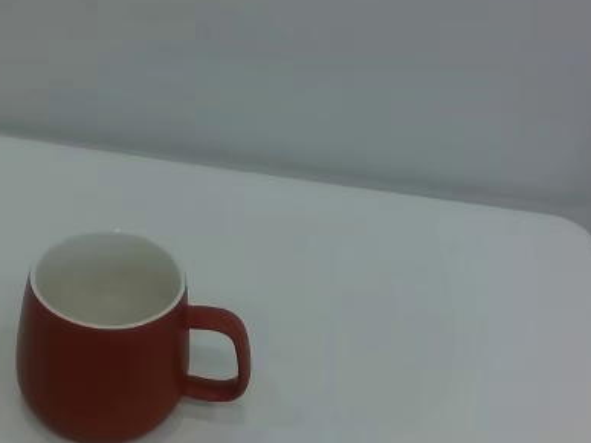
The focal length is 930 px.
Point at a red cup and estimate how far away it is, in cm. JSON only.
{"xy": [106, 342], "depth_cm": 44.8}
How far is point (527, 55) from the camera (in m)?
0.650
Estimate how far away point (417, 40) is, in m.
0.647
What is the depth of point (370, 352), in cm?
56.0
